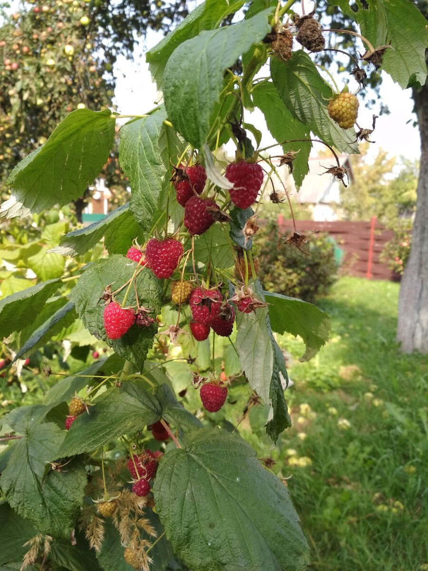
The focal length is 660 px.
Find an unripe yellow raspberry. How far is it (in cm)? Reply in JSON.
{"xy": [344, 109], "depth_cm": 31.3}
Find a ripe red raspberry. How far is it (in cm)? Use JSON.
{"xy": [244, 182], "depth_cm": 30.5}
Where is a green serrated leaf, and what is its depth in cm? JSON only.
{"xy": [205, 73], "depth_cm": 26.7}
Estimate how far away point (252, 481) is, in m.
0.366
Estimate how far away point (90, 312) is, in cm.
34.7
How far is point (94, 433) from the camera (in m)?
0.364
